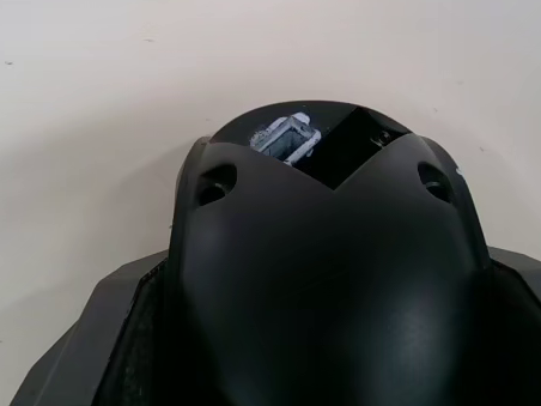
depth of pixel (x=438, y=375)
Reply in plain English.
Pixel (x=438, y=375) sits about 2.8 in away.
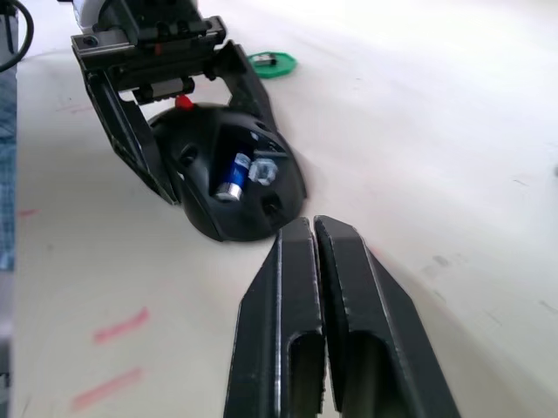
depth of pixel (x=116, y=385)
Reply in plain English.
Pixel (x=116, y=385) sits about 4.6 in away.
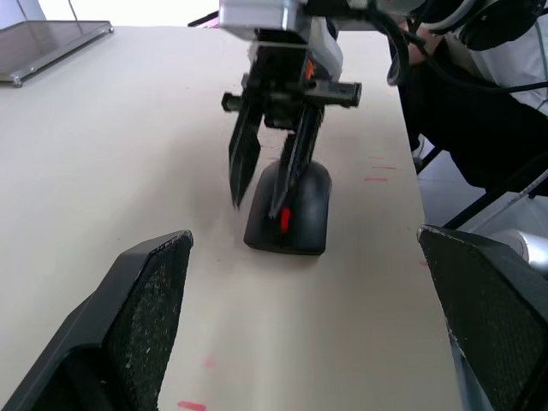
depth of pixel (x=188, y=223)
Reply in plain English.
Pixel (x=188, y=223) sits about 10.3 in away.
